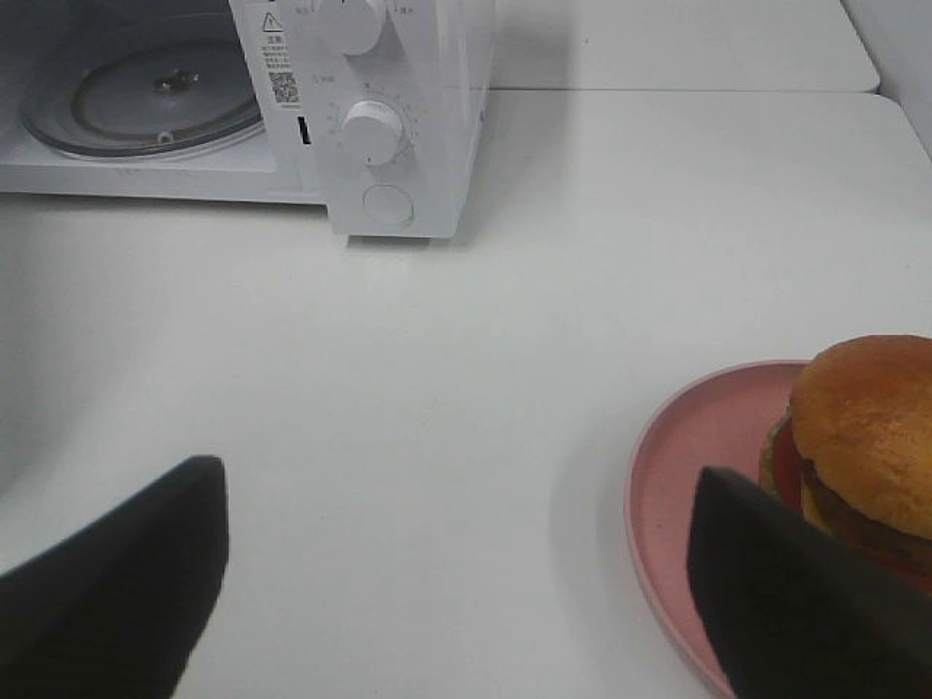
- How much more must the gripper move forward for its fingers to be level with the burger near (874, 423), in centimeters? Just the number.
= 12.5
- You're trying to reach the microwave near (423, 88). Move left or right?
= left
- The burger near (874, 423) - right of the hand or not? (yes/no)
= Yes
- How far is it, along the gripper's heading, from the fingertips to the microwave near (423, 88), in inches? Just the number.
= 14.6
